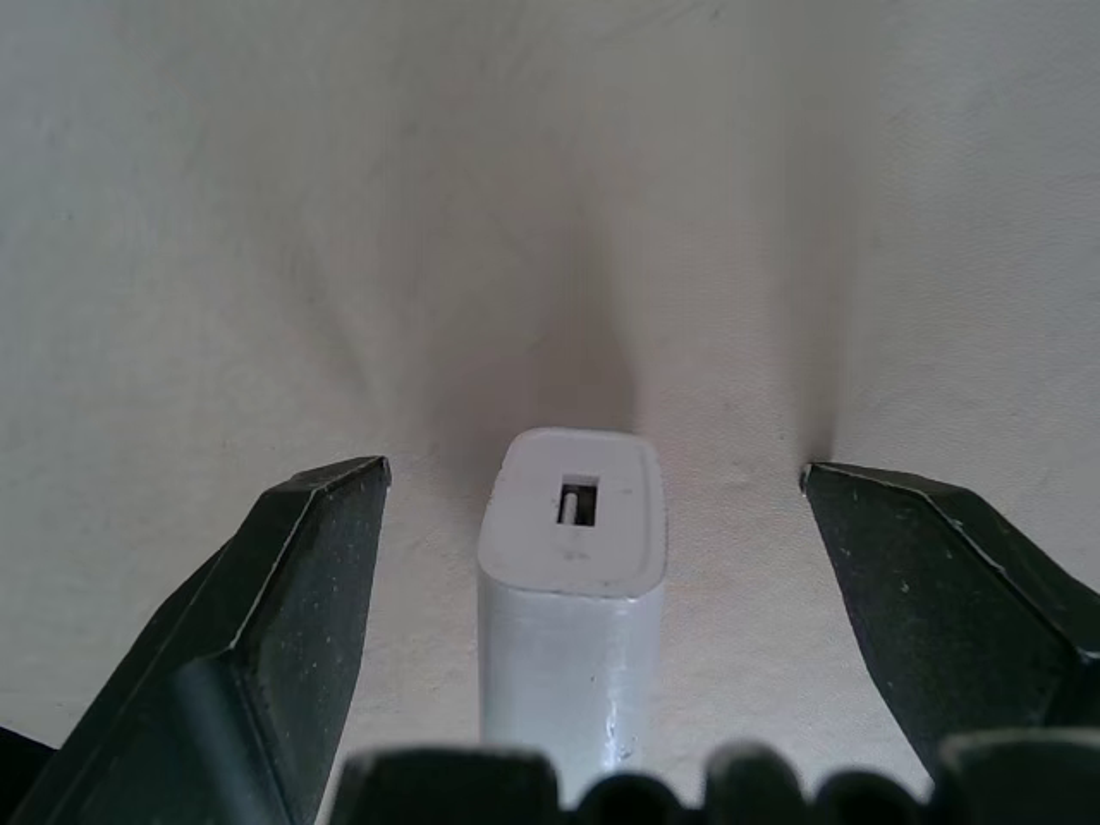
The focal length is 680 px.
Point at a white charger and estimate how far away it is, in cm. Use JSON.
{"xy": [571, 568], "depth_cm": 7.7}
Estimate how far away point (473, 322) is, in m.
0.104
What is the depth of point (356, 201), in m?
0.098
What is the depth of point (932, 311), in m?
0.098
